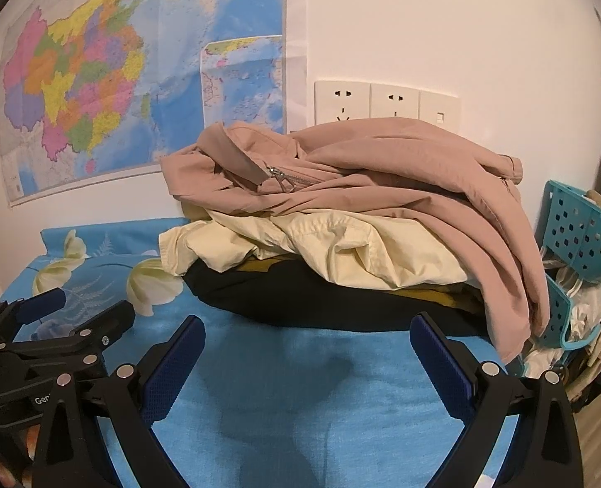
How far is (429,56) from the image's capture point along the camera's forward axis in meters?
0.296

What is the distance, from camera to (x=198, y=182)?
0.294 meters

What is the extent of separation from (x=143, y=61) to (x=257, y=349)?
1.572ft

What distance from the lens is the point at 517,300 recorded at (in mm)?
193

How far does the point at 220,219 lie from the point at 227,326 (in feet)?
0.424

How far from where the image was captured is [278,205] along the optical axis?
283 millimetres

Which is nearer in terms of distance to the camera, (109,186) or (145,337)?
(145,337)

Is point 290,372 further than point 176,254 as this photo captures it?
No

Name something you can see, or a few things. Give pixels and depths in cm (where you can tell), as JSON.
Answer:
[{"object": "pale yellow shirt", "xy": [347, 252], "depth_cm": 24.5}, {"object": "dusty-pink zip jacket", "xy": [389, 186], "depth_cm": 26.5}, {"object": "black garment", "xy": [306, 302], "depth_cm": 27.8}, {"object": "teal perforated basket", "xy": [575, 244]}]

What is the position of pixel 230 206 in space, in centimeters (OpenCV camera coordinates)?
(-8.0, -4.3, 28.3)

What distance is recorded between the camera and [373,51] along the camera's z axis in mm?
304

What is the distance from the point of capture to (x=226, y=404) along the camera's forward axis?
203mm

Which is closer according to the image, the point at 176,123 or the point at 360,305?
the point at 360,305

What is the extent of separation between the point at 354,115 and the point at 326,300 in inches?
11.03

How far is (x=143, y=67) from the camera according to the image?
0.964ft

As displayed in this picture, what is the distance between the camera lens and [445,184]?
223 mm

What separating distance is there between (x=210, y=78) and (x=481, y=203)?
0.408 meters

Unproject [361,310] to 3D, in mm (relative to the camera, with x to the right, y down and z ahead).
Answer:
(67, 73, 268)
